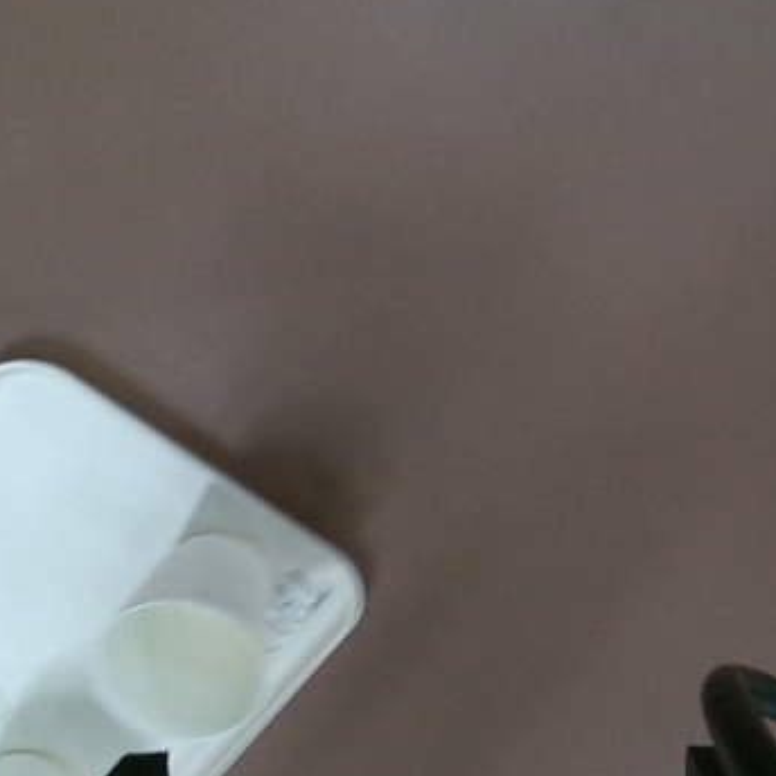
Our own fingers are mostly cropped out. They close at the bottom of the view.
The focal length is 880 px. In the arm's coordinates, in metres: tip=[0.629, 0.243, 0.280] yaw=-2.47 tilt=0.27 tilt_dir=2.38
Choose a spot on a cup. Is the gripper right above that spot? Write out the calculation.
Cup: pixel (177, 671)
Going straight down, the gripper lands at: (435, 351)
Gap right in the image ≈ -0.116 m
Gap up in the image ≈ -0.117 m
Image right, in the arm's axes = (cos(yaw), sin(yaw)) = (cos(-2.47), sin(-2.47)) = (-0.783, -0.622)
Image up, in the arm's axes = (-sin(yaw), cos(yaw)) = (0.622, -0.783)
Move = gap right · image right + gap up · image up = -0.116 · (-0.783, -0.622) + (-0.117) · (0.622, -0.783) = (0.018, 0.164) m
Goal = tip + move = (0.629, 0.243) + (0.018, 0.164) = (0.647, 0.407) m
Length of the move = √(0.018² + 0.164²) = 0.165 m
Lined up (within 0.02 m)? 0.165 ≥ 0.02, so no
